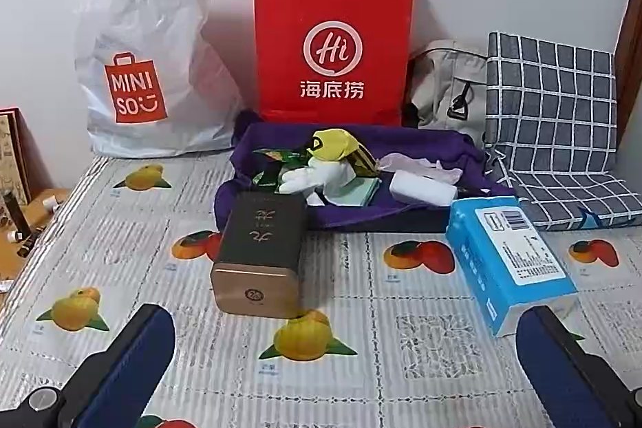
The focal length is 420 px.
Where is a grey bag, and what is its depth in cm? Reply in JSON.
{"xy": [446, 91], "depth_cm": 65.5}
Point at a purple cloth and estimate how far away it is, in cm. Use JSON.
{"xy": [453, 148], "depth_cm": 61.5}
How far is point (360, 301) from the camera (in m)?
0.42
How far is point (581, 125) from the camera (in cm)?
62.0
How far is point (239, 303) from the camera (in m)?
0.39
